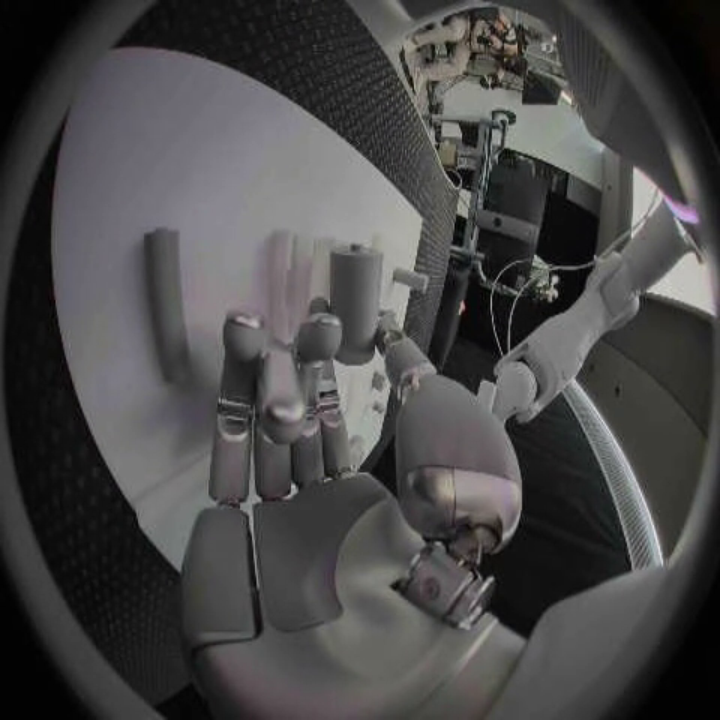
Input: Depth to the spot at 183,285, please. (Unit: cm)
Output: ~7.0 centimeters
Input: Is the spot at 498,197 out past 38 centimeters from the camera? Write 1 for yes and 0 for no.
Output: 1
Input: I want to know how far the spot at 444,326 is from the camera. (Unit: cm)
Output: ~139.0 centimeters
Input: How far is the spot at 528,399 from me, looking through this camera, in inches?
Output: ~11.3 inches
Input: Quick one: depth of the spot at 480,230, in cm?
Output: ~88.8 centimeters
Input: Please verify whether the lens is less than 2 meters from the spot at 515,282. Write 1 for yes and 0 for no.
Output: 1
